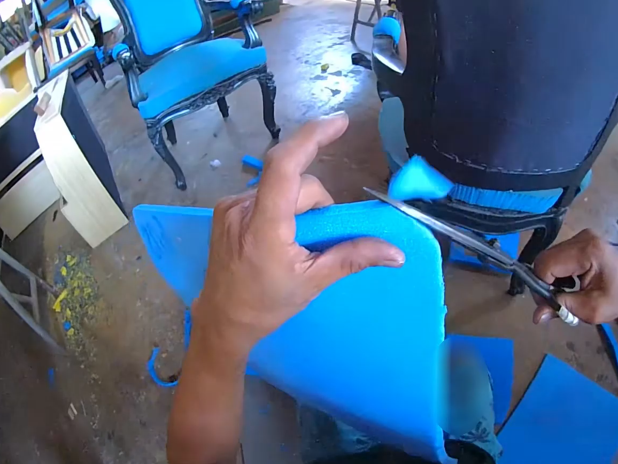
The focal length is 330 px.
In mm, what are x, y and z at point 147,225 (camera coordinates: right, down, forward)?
(-209, -5, 388)

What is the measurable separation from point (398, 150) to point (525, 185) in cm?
29.1

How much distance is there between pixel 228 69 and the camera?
48.30 inches

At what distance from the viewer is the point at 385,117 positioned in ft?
2.521

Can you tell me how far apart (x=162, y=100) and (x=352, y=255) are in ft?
4.180

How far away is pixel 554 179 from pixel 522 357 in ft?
1.806

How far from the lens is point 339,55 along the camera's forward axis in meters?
2.250

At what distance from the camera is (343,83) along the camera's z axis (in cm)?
192.4

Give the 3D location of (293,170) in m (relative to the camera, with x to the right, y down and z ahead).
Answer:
(-0.008, -0.029, 0.153)

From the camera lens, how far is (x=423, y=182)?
0.642 feet

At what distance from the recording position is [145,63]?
1.282m

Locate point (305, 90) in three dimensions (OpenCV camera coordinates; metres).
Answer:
(-0.040, -0.884, 1.944)

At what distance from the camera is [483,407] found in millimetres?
540

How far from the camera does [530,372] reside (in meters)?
0.719

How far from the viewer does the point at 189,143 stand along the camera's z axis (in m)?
1.711

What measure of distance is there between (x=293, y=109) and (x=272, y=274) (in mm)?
1744
